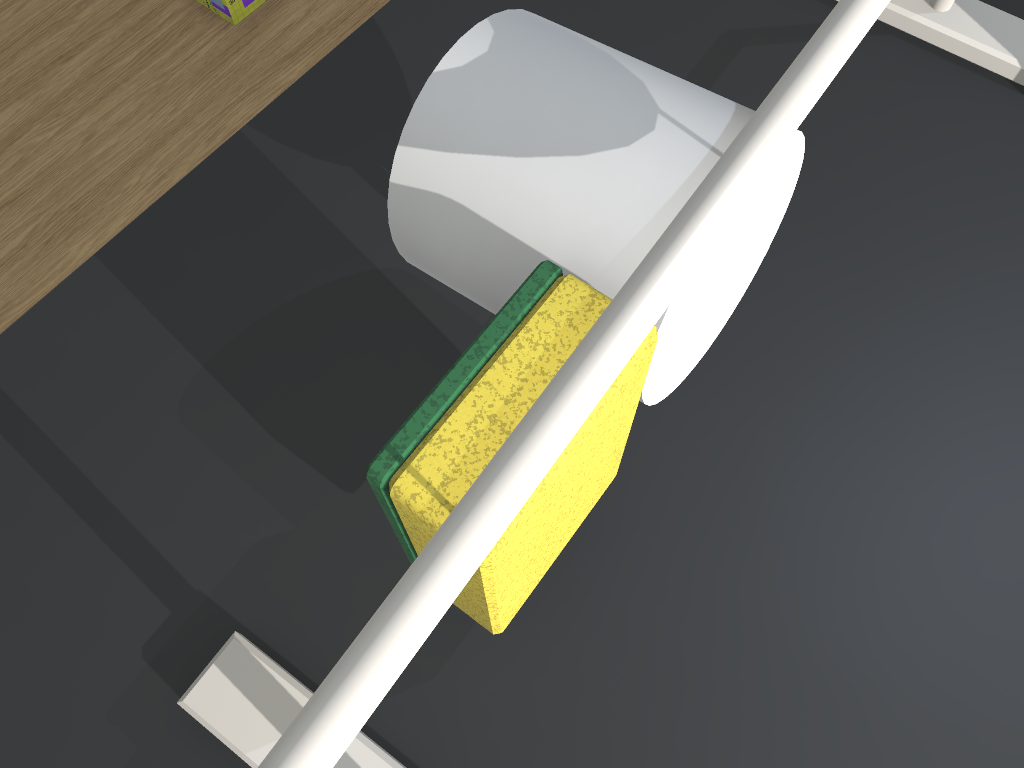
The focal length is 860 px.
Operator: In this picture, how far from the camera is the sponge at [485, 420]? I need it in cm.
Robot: About 20.1 centimetres
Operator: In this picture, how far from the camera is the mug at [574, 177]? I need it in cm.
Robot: About 22.4 centimetres
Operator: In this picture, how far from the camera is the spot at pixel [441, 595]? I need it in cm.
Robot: About 15.7 centimetres
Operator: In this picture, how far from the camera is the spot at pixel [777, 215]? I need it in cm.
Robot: About 27.1 centimetres
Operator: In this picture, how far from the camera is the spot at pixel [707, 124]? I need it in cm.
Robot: About 22.4 centimetres
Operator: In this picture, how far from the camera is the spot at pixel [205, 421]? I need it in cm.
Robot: About 35.8 centimetres
